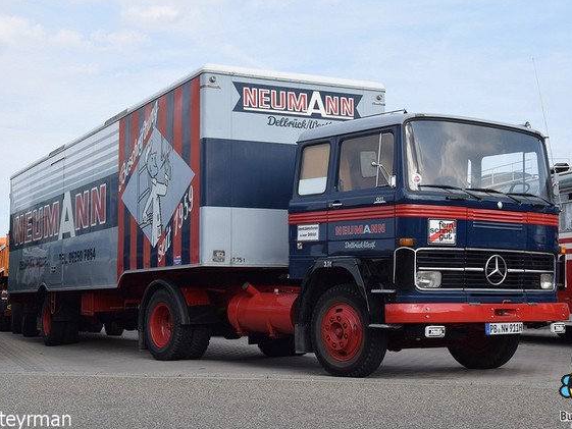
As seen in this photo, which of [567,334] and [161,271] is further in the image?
[567,334]

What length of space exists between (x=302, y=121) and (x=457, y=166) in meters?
2.98

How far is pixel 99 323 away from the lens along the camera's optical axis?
19.2 m

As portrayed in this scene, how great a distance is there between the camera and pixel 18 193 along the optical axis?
22.2 m

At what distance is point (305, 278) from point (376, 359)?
1.39 m

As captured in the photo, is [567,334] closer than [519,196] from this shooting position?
No

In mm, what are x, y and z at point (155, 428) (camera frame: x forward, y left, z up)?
(7327, 957, -1571)

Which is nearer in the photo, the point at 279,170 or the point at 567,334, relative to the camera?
the point at 279,170

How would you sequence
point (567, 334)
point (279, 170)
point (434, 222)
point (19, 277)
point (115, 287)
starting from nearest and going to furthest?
1. point (434, 222)
2. point (279, 170)
3. point (115, 287)
4. point (567, 334)
5. point (19, 277)

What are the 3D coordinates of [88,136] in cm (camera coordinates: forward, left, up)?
(1724, 341, 136)

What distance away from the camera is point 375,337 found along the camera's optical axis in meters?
10.6

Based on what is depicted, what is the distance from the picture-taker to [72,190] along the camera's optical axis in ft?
59.3

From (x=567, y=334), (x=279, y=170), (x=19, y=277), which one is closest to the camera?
(x=279, y=170)

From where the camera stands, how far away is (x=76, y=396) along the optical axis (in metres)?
9.10

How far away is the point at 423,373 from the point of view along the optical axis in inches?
464

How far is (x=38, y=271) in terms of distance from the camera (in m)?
20.0

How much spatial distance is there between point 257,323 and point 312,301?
53.6 inches

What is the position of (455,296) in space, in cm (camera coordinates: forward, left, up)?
(1045, -177, -85)

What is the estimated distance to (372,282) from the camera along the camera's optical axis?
1074 cm

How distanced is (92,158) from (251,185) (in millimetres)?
5014

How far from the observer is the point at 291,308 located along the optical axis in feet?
39.5

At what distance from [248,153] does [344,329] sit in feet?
10.0

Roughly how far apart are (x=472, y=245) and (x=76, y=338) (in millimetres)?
11319
